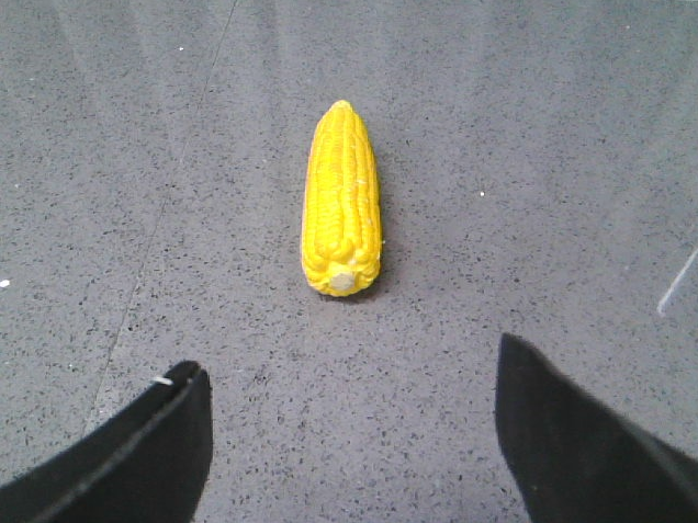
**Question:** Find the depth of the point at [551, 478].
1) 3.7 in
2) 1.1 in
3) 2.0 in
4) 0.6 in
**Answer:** 1) 3.7 in

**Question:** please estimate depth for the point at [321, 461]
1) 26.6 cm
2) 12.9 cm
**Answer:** 1) 26.6 cm

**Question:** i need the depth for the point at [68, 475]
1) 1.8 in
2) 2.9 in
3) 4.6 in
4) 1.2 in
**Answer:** 2) 2.9 in

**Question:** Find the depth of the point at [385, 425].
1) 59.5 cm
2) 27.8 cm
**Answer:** 2) 27.8 cm

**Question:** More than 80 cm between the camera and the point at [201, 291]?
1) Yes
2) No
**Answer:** 2) No

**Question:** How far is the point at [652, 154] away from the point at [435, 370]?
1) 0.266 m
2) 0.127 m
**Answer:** 1) 0.266 m

